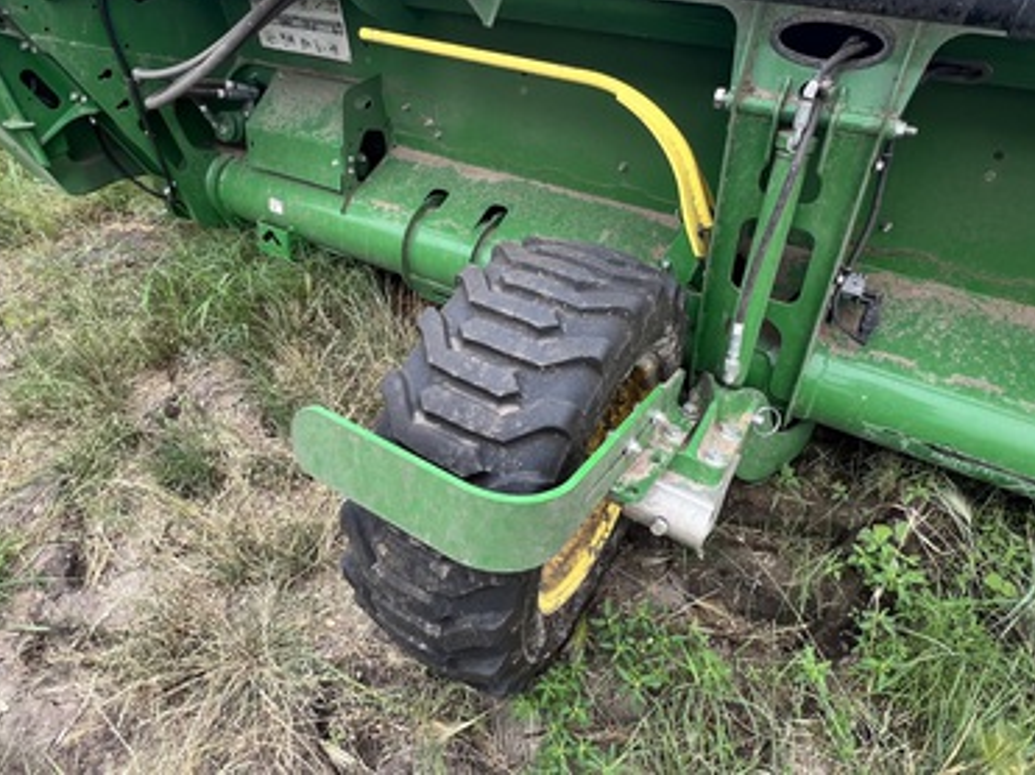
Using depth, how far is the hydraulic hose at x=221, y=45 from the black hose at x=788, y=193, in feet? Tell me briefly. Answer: approx 3.7 ft
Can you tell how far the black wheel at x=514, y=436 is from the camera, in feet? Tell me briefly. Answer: Depth: 3.6 ft.
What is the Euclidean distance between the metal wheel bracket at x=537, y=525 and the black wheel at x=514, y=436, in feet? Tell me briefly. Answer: approx 0.5 ft
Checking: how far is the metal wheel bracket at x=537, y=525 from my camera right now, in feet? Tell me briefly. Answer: Roughly 3.3 ft from the viewpoint.
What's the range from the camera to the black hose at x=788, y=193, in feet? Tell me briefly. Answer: I'd estimate 3.8 ft.
